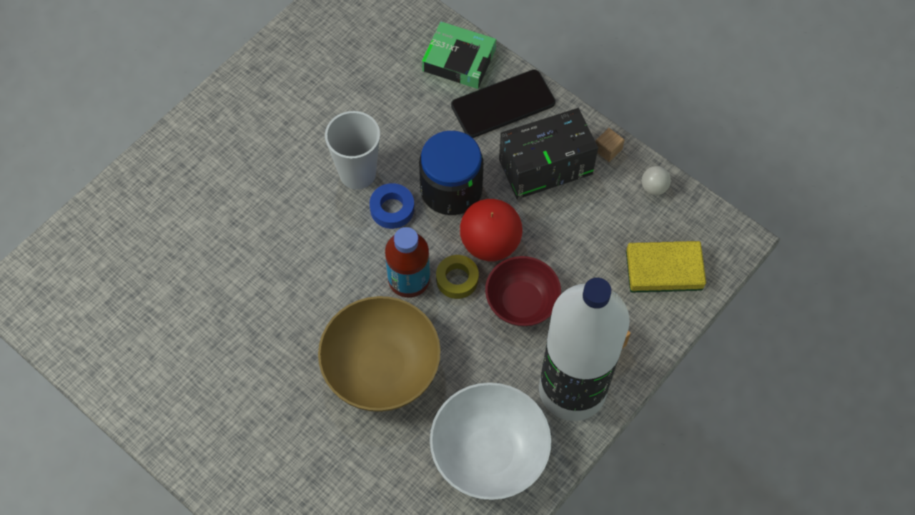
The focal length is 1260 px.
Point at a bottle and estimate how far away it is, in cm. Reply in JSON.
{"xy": [407, 263], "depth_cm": 160.5}
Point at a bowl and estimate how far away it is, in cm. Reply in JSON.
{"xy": [379, 353], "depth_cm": 164.8}
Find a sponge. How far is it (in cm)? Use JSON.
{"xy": [665, 267], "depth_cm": 168.1}
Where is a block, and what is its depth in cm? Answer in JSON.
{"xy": [609, 144], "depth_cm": 175.8}
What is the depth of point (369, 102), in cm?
182.1
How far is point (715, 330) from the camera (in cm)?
233.9
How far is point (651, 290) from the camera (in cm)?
168.4
